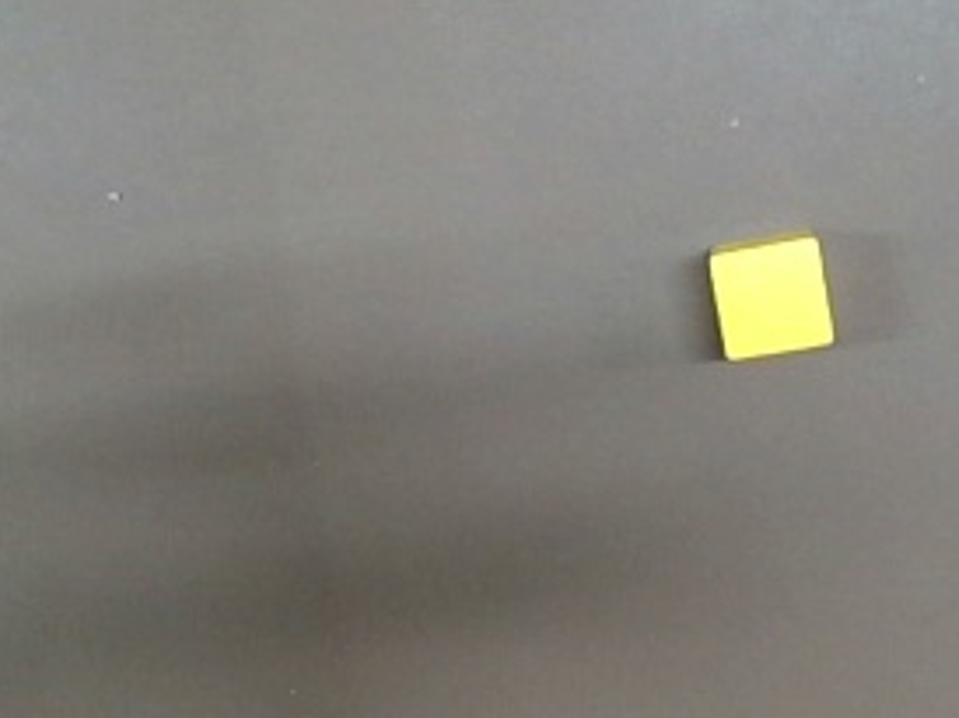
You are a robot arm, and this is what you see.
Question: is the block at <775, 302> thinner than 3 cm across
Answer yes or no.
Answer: no

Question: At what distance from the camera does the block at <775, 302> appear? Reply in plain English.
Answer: 62.8 cm or so.

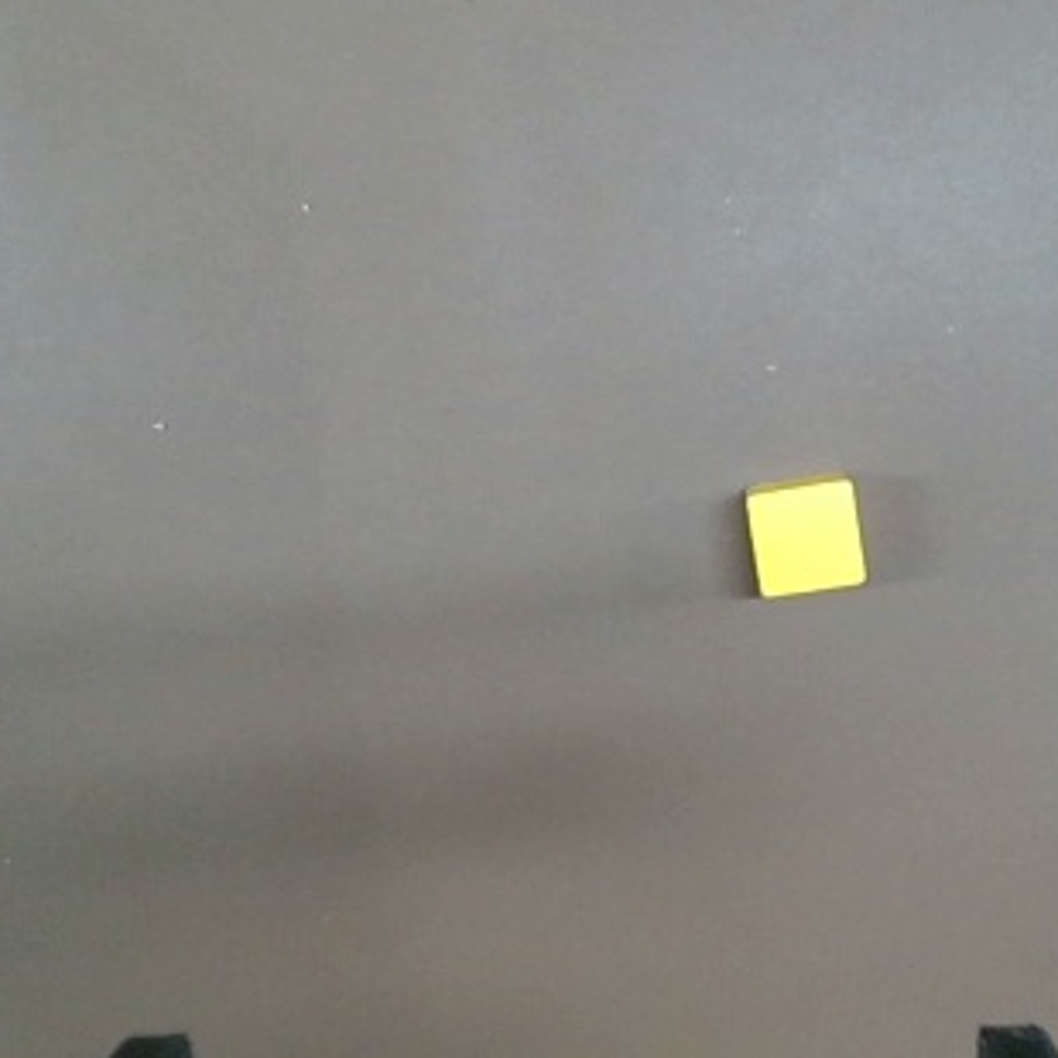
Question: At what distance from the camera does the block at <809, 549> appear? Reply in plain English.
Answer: 63.4 cm or so.

